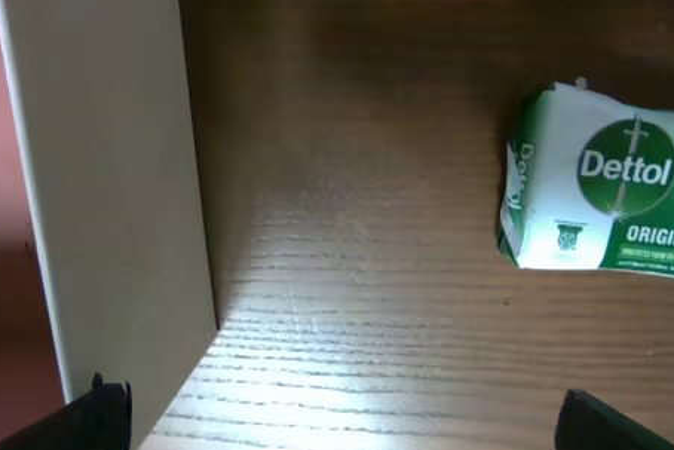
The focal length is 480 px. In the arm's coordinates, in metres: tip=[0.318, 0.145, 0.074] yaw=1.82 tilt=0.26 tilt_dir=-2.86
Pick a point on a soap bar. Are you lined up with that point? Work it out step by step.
Soap bar: at (658, 195)
Going straight down, the gripper lands at: (344, 304)
Gap right in the image ≈ 0.090 m
Gap up in the image ≈ 0.043 m
Image right, in the arm's axes = (cos(yaw), sin(yaw)) = (cos(1.82), sin(1.82)) = (-0.247, 0.969)
Image up, in the arm's axes = (-sin(yaw), cos(yaw)) = (-0.969, -0.247)
Move = gap right * image right + gap up * image up = 0.090 * (-0.247, 0.969) + 0.043 * (-0.969, -0.247) = (-0.064, 0.077) m
Goal = tip + move = (0.318, 0.145) + (-0.064, 0.077) = (0.254, 0.222) m
Distance to move = sqrt((-0.064)^2 + 0.077^2) = 0.100 m
Lined up (within 0.02 m)? 0.100 >= 0.02, so no
